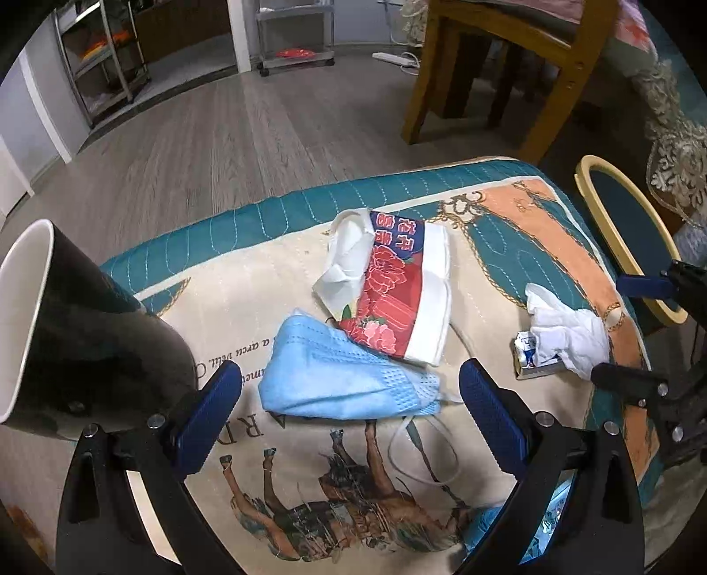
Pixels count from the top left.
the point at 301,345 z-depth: 5 inches
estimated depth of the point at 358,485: 5 inches
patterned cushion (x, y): 248,283
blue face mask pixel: 340,381
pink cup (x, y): not in this picture
